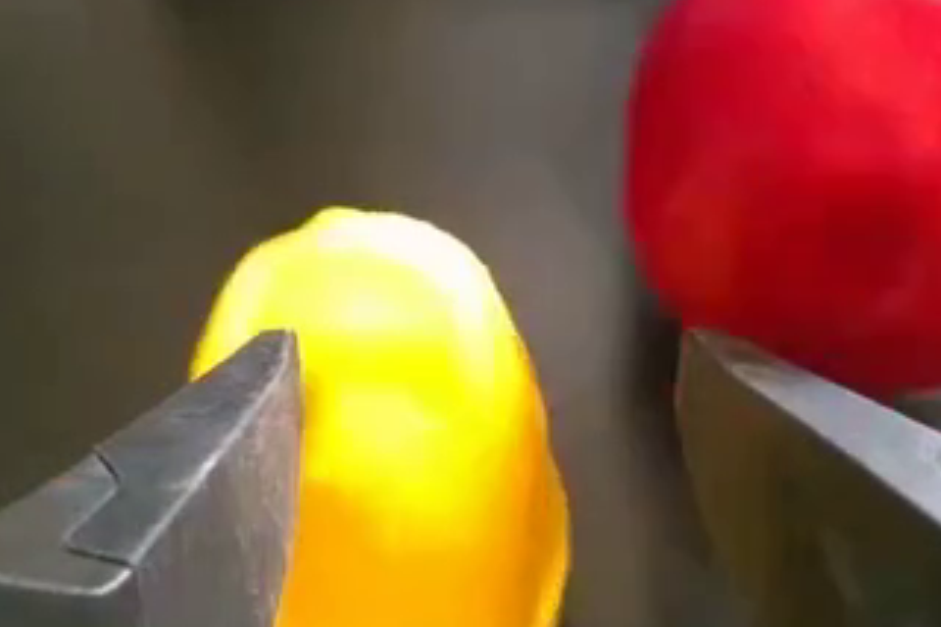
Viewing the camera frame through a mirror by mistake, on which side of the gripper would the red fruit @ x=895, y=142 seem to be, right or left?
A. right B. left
B

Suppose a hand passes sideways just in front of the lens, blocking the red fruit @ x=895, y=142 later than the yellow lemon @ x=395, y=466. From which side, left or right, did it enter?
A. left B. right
A

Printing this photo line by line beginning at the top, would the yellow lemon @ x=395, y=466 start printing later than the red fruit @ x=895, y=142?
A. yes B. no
A

